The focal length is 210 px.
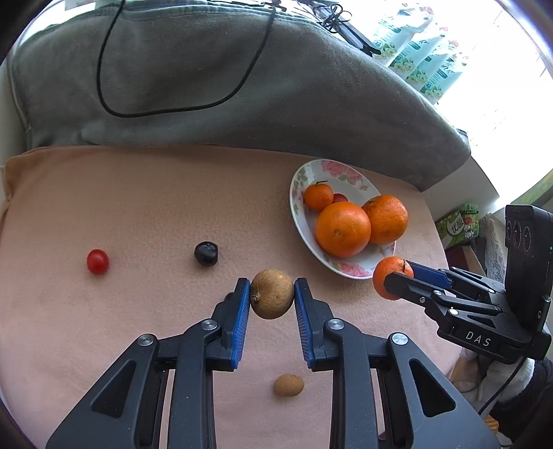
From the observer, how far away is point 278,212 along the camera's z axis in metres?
0.256

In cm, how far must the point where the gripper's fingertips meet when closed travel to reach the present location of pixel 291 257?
10.7

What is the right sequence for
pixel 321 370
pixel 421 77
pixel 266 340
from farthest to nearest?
pixel 421 77, pixel 266 340, pixel 321 370

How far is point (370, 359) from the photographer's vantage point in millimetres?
63

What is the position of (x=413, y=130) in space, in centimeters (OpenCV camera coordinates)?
(22.8, -16.0, 26.3)

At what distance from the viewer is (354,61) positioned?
0.547ft

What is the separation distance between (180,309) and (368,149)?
0.340m

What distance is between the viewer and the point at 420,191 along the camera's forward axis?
1.493 feet

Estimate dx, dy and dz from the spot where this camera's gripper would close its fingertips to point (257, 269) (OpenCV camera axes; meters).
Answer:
(-0.016, 0.007, 0.085)

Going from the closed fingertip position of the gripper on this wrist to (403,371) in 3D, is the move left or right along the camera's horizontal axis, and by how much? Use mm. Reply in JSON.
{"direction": "right", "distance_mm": 43}

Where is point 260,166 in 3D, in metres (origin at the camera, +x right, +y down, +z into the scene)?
(-0.017, -0.083, 0.276)

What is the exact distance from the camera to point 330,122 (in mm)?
238

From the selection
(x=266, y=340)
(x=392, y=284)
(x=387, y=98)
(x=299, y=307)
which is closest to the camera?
(x=299, y=307)

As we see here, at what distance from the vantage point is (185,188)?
22.6 centimetres

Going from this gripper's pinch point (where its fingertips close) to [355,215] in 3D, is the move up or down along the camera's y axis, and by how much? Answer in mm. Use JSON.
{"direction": "up", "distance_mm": 49}

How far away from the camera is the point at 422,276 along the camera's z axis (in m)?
0.137

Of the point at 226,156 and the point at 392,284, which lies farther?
the point at 226,156

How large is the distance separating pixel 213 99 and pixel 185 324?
0.752 feet

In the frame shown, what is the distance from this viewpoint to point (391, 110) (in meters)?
0.226

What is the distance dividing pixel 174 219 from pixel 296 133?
0.582ft

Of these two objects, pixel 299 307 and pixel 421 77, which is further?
pixel 421 77

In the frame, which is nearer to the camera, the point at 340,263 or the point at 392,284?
the point at 392,284

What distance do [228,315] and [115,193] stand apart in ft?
0.677

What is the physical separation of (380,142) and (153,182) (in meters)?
0.329

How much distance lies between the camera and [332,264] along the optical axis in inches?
8.74

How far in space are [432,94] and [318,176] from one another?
0.427m

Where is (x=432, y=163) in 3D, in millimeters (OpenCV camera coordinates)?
(338, -140, 344)
